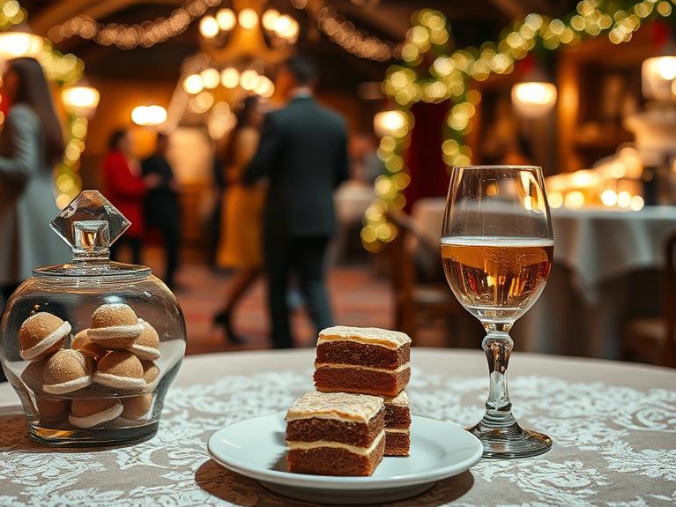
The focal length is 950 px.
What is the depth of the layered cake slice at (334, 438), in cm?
68.3
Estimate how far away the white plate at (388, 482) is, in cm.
72.0
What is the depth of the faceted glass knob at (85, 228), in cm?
89.7
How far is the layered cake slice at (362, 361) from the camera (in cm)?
77.7
